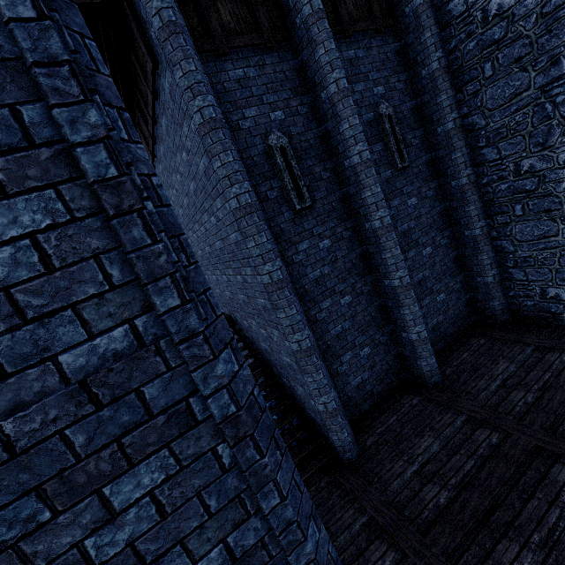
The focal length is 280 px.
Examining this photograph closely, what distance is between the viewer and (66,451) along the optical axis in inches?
55.4

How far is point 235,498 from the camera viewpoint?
5.84 ft

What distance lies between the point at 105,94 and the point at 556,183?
8831mm

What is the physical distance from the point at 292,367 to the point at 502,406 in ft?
14.9

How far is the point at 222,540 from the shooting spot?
175 cm

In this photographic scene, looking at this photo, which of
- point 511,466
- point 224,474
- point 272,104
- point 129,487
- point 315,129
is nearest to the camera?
point 129,487

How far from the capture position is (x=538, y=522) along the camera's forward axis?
4113 mm

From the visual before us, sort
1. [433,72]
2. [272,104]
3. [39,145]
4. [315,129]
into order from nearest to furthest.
[39,145] → [272,104] → [315,129] → [433,72]

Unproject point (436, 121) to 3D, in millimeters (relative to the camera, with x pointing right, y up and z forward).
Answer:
(4198, 4391, 7699)

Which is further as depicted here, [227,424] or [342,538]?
[342,538]

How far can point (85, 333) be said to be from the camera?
1.44 metres

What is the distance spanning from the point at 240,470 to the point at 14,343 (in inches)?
56.0

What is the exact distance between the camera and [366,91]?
716cm

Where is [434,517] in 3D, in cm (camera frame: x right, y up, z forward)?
(251, -387, 465)

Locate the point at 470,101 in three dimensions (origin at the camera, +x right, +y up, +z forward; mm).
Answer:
(4752, 4596, 7156)

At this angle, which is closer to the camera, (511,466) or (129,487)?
(129,487)

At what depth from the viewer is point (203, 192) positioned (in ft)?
20.7

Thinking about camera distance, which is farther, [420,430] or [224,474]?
[420,430]

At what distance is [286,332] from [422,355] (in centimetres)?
389

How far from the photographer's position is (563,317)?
24.5 ft

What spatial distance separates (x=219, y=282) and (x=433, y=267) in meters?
6.64

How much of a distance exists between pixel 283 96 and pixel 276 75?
0.44 meters

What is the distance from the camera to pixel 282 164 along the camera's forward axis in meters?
6.12
